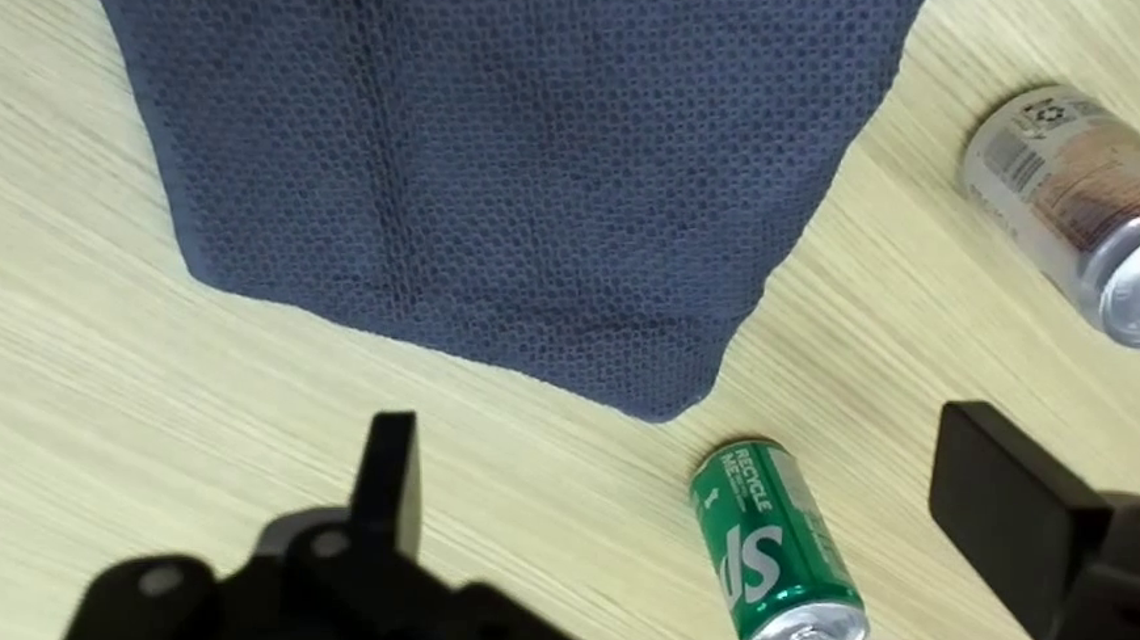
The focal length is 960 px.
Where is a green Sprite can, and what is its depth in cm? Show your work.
Location: (779, 544)
Edge pixels: (713, 571), (827, 530)
Apparent size = √((827 - 713)² + (571 - 530)²) = 121 px
True size ≈ 5.5 cm
Depth = focal length × true size / apparent size = 960 × 5.5 / 121 = 43.6 cm
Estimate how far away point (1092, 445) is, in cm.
50.7
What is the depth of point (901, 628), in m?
0.60
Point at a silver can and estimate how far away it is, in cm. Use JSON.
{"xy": [1118, 218], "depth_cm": 31.5}
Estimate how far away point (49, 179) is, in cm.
38.2
